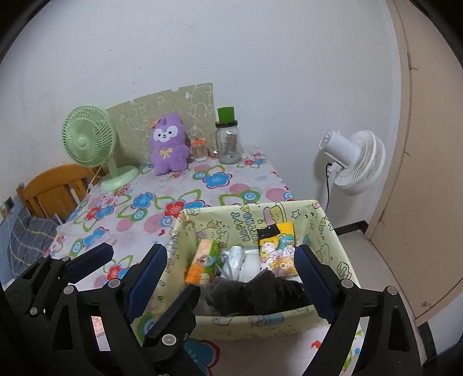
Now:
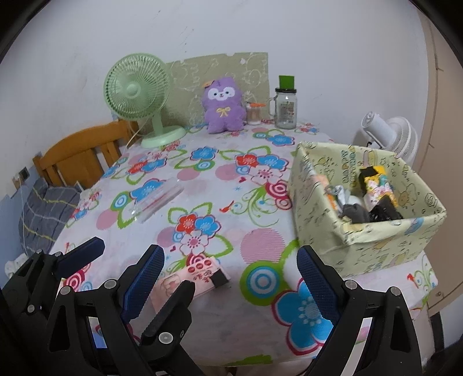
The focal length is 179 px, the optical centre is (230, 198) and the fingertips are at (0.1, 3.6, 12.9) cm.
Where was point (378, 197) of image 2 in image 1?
[272, 264]
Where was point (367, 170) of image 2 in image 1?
[267, 229]
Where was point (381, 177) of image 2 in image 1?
[282, 238]
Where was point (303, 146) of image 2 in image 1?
[185, 214]
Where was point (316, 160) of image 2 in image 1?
[204, 224]
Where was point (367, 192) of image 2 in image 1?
[260, 256]
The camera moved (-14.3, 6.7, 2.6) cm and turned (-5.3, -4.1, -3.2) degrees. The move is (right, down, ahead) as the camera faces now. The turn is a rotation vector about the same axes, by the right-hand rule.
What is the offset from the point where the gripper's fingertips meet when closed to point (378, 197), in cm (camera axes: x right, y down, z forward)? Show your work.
In image 1: (272, 264)
Lens distortion: too large to triangulate
Depth by eye ≈ 18.3 cm
Right of the camera ≈ 20.6 cm
Down from the camera ≈ 0.0 cm
From the fingertips = (right, down, depth) − fingertips = (20.6, 0.0, 18.3) − (0.1, 3.6, 12.9) = (20.5, -3.6, 5.4) cm
Between the fingers? no
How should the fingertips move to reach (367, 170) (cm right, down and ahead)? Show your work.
In image 1: (267, 229)
Lens distortion: too large to triangulate
Depth by eye ≈ 20.9 cm
Right of the camera ≈ 20.9 cm
Down from the camera ≈ -4.3 cm
From the fingertips = (right, down, depth) − fingertips = (20.9, -4.3, 20.9) − (0.1, 3.6, 12.9) = (20.8, -7.9, 8.0) cm
Between the fingers? no
